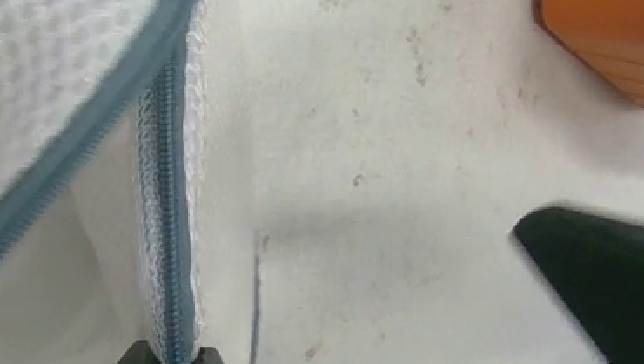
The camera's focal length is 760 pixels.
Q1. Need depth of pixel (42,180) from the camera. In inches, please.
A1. approx. 4.4 inches

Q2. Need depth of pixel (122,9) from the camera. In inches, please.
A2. approx. 4.6 inches

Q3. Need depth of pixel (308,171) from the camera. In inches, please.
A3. approx. 12.9 inches

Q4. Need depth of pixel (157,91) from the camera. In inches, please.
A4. approx. 4.7 inches

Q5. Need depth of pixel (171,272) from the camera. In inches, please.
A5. approx. 4.8 inches

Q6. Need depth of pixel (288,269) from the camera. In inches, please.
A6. approx. 12.9 inches

